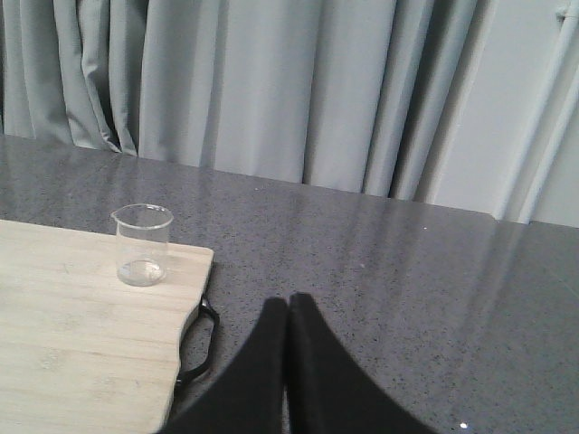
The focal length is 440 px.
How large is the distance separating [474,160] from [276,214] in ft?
1.236

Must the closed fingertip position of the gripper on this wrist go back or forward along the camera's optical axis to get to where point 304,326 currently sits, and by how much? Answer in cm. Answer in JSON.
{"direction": "back", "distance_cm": 2.2}

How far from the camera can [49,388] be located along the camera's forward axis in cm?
28.3

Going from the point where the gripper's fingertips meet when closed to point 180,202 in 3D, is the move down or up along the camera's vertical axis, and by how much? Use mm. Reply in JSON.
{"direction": "up", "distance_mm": 38}

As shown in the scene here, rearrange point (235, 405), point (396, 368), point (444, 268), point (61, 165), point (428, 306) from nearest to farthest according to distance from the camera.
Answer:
point (235, 405) → point (396, 368) → point (428, 306) → point (444, 268) → point (61, 165)

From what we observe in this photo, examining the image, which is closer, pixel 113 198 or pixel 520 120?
pixel 113 198

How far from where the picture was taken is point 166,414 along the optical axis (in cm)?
28.5

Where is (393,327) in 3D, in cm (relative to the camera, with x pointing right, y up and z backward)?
(9.9, -11.8, -43.6)

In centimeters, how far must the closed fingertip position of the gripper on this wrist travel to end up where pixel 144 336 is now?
26.0

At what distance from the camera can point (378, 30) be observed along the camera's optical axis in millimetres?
700

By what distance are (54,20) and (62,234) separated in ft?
1.432

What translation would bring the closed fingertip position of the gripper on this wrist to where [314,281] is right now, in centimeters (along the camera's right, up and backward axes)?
(2.3, -5.1, -37.5)

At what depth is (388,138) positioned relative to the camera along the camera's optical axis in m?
0.764

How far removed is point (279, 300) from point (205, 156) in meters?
0.731

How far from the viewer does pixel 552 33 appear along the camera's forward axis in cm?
69.9

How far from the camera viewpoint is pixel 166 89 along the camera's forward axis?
74.8 centimetres

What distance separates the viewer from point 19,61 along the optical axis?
725 mm

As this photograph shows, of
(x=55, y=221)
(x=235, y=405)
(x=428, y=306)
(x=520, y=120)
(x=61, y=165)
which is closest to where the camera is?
(x=235, y=405)

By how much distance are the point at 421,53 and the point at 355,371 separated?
28.39 inches

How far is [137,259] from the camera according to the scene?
40.0 centimetres

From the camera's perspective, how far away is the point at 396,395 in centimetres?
35.3

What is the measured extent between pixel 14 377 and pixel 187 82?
57.8 centimetres

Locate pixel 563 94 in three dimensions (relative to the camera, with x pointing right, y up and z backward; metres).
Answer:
(0.436, 0.182, -0.720)

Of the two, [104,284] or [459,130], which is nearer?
[104,284]

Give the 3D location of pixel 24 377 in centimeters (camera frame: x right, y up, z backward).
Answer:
(-17.3, -11.0, -28.8)

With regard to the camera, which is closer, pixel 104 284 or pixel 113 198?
pixel 104 284
